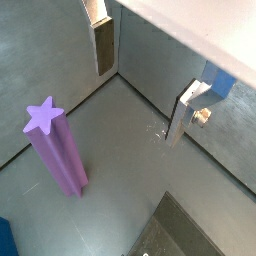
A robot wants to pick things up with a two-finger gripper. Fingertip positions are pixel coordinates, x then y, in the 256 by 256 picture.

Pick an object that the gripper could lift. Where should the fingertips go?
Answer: [[26, 156], [76, 120]]

